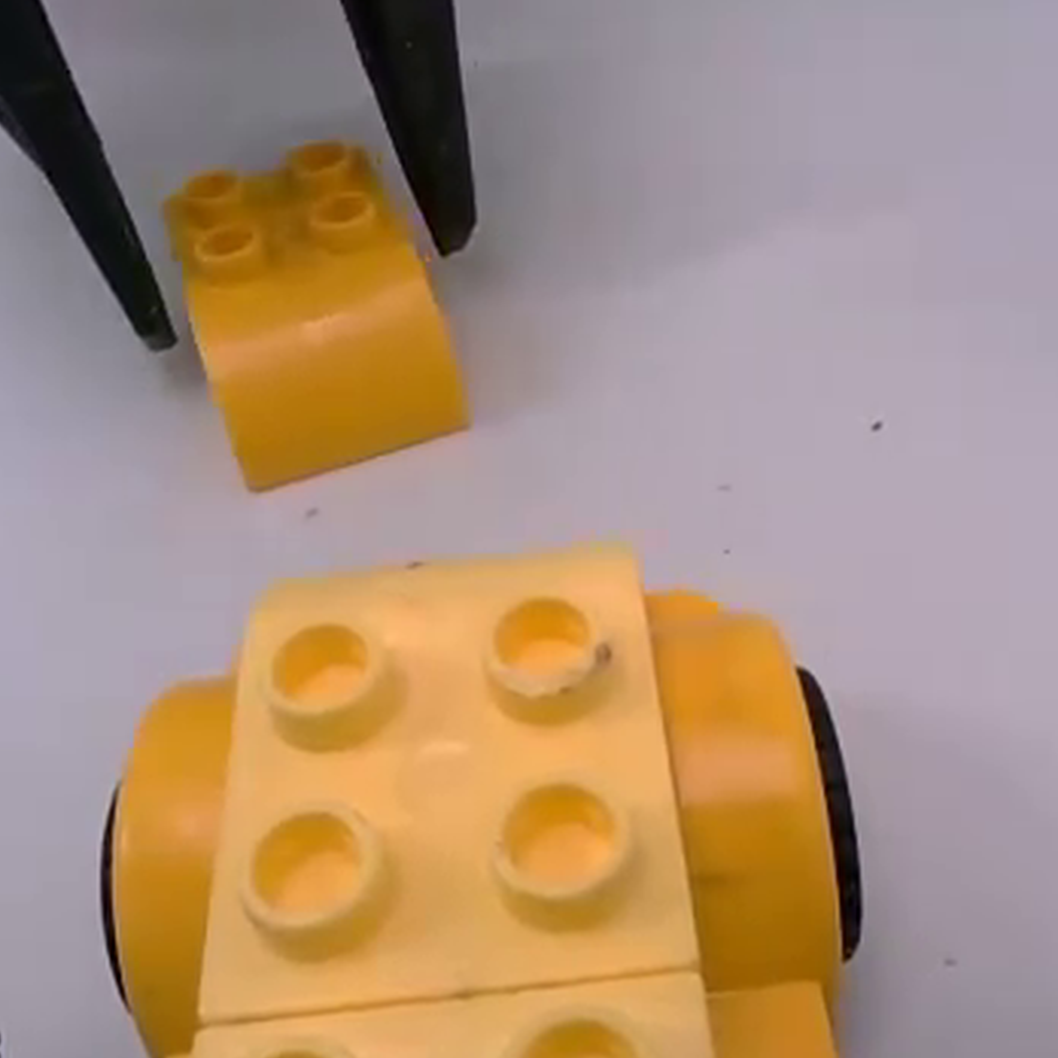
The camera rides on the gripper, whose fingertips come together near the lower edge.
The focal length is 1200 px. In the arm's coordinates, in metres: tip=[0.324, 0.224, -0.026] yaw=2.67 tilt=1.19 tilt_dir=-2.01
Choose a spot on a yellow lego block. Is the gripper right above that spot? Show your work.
Yellow lego block: pixel (311, 305)
Spot straight below the gripper: (584, 1053)
Gap right in the image ≈ -0.035 m
Gap up in the image ≈ 0.100 m
Image right, in the arm's axes = (cos(yaw), sin(yaw)) = (cos(2.67), sin(2.67)) = (-0.891, 0.454)
Image up, in the arm's axes = (-sin(yaw), cos(yaw)) = (-0.454, -0.891)
Move = gap right × image right + gap up × image up = -0.035 × (-0.891, 0.454) + 0.100 × (-0.454, -0.891) = (-0.014, -0.105) m
Goal = tip + move = (0.324, 0.224) + (-0.014, -0.105) = (0.310, 0.119) m
Distance to move = √((-0.014)² + (-0.105)²) = 0.106 m
Lined up (within 0.02 m)? 0.106 ≥ 0.02, so no
